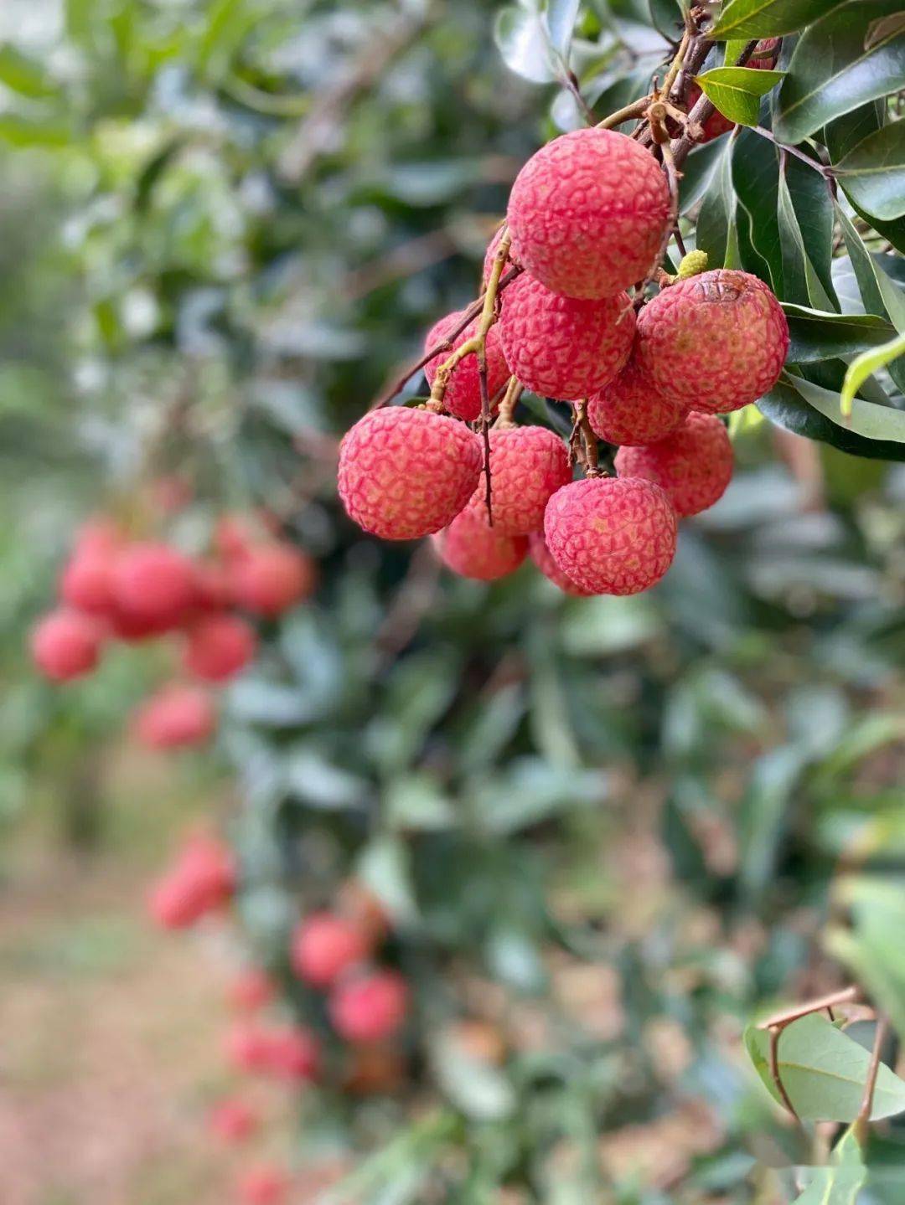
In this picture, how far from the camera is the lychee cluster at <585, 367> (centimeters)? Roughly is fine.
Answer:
34 cm
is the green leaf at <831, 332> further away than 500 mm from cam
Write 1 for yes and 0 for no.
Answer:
0
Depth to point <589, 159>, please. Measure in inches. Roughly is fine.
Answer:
13 in
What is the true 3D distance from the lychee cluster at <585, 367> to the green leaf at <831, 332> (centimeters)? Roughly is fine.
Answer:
6 cm
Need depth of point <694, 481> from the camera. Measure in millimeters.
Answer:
381 mm
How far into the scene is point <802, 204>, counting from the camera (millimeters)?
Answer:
369 mm
